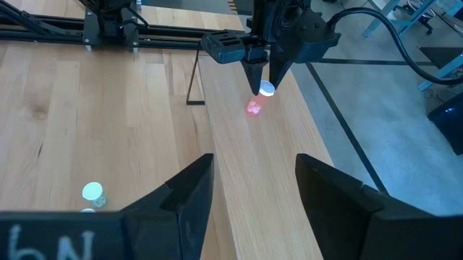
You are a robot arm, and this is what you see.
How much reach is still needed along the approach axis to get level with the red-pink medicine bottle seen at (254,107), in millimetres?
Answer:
Approximately 287 mm.
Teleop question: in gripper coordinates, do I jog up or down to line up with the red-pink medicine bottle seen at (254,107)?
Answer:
Go down.
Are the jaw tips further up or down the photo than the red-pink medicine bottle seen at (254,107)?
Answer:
In the photo, the jaw tips appear further down.
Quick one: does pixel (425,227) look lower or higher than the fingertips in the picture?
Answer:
In the picture, pixel (425,227) appears lower than the fingertips.
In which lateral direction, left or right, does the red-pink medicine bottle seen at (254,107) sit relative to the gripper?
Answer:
Right, that's it.
